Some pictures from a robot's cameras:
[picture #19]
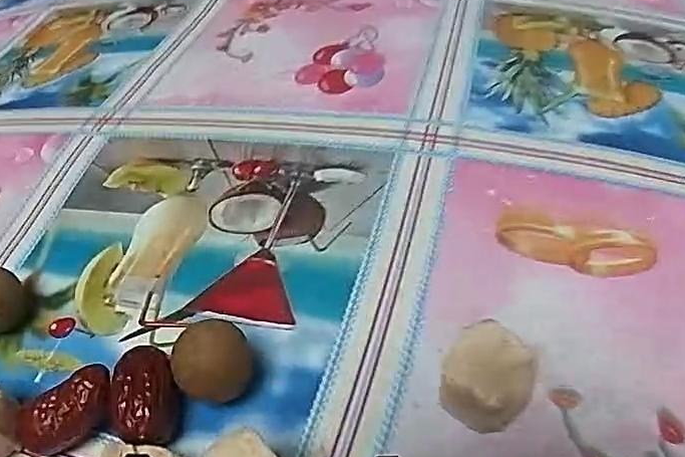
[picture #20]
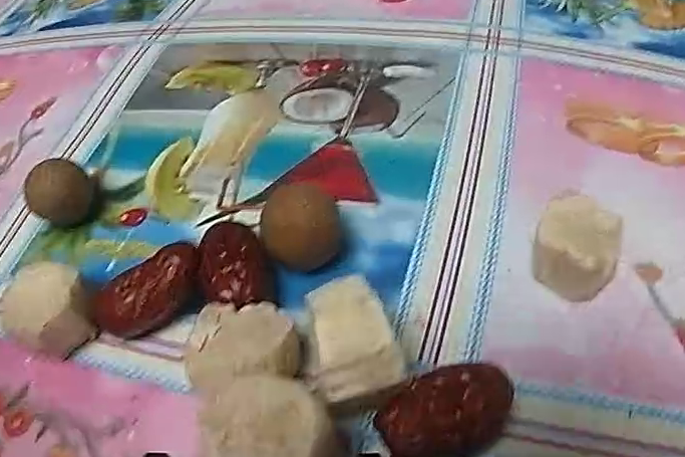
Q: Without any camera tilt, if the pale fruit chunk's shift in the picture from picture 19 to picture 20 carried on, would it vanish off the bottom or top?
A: Top.
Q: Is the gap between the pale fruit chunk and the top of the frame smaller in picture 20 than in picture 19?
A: Yes.
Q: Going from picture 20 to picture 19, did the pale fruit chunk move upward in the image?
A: No.
